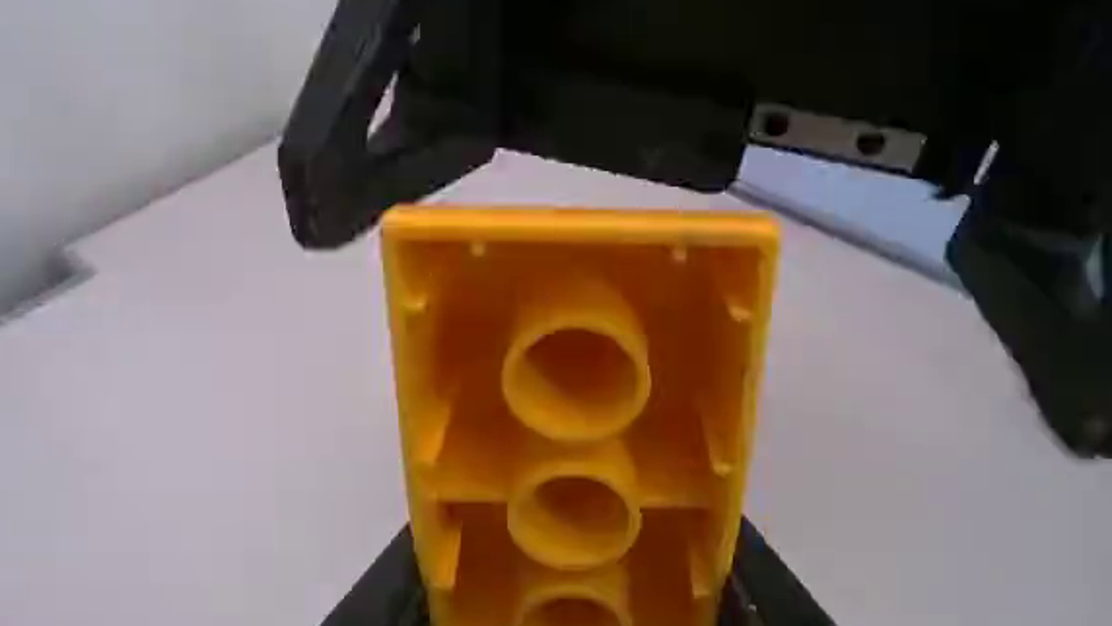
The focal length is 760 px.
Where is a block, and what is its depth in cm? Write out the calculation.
Position in the image: (578, 348)
Edges: (405, 470), (745, 478)
Size in pixels = √((745 - 405)² + (478 - 470)²) = 340 px
Physical size ≈ 3.3 cm
Distance from the camera = focal length × physical size / size in pixels = 760 × 3.3 / 340 = 7.4 cm
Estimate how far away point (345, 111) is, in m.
0.095
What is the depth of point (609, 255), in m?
0.071
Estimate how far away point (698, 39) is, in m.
0.146
